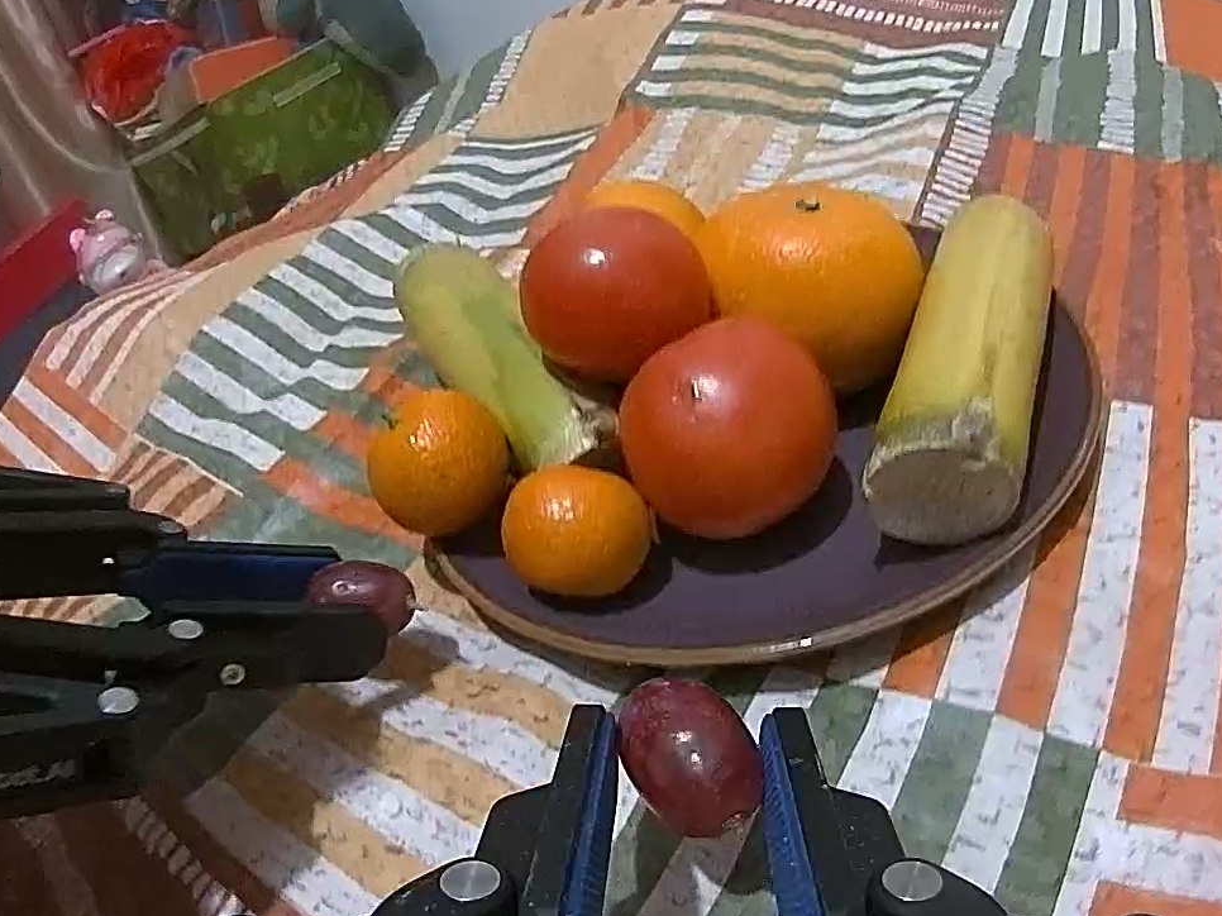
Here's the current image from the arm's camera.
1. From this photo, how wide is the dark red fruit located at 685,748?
19 mm
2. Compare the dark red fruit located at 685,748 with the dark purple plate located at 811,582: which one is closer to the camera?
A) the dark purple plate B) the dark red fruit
B
